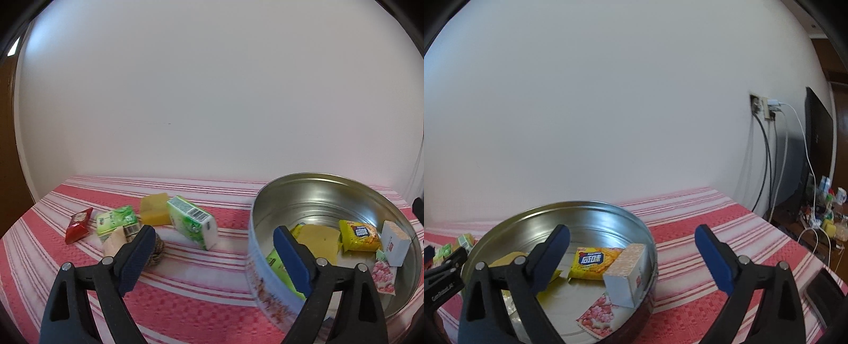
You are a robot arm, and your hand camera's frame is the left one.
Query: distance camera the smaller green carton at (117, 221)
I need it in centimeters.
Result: 20.1 centimetres
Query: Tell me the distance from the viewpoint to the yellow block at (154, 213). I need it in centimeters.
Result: 22.8 centimetres
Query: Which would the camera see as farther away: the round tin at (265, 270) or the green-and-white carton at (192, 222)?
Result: The green-and-white carton
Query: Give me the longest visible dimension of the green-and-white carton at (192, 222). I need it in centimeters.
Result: 7.8 centimetres
